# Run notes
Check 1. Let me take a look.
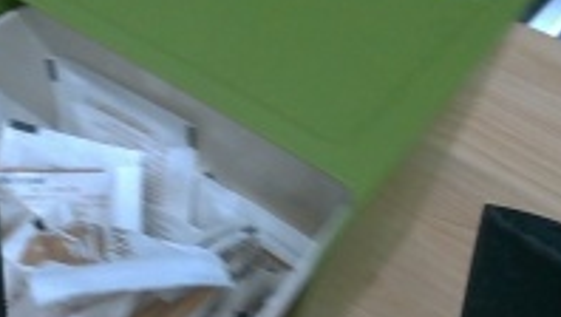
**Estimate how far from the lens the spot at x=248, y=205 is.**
207 mm

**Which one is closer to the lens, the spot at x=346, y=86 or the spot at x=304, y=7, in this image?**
The spot at x=346, y=86

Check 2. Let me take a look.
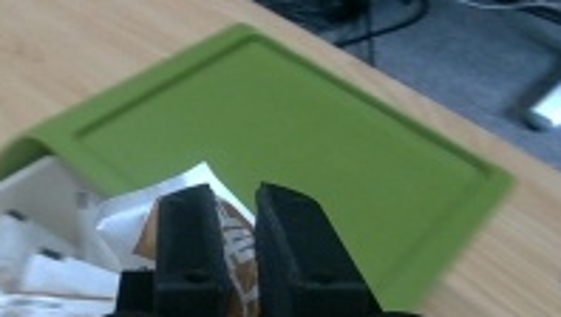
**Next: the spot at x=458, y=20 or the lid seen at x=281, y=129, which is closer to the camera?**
The lid seen at x=281, y=129

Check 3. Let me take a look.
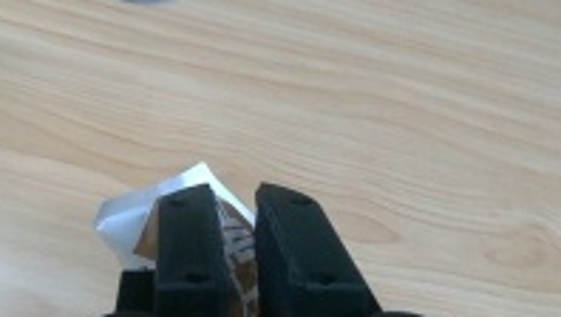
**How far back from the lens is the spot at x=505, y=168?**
239 mm

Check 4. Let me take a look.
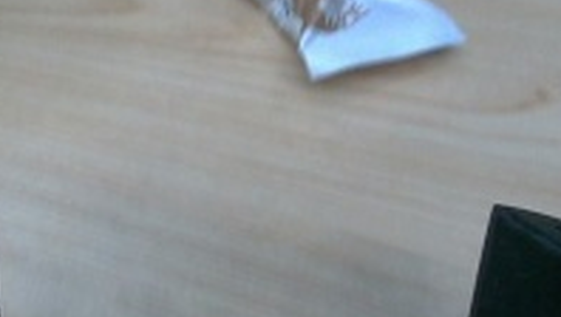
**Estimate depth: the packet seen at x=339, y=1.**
175 mm

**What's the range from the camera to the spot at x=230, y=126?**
161 mm

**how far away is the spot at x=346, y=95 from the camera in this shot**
173 mm

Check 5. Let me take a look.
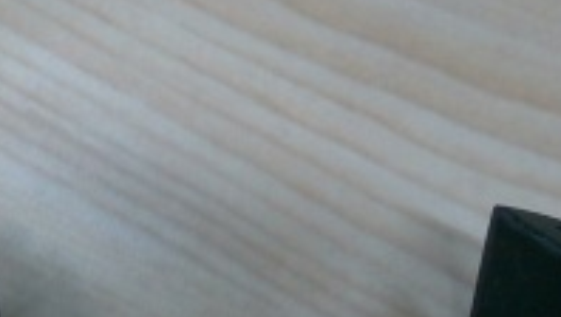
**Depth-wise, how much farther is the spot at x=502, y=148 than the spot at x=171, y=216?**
22 mm

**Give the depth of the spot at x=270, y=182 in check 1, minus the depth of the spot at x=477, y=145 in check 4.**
30 mm

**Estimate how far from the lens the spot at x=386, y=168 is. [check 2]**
242 mm

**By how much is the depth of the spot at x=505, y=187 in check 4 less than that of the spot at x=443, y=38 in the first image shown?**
48 mm

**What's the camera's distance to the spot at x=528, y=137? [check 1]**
376 mm

